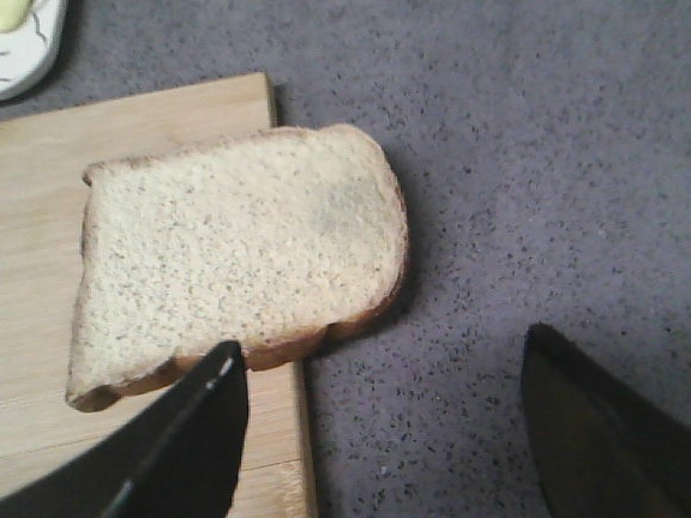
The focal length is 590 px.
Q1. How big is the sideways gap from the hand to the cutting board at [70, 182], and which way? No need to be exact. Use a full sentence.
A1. Seen from the wrist camera, the cutting board at [70, 182] is offset from the fingertips by 16 centimetres left.

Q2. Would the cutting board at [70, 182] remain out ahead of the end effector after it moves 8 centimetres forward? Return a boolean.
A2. True

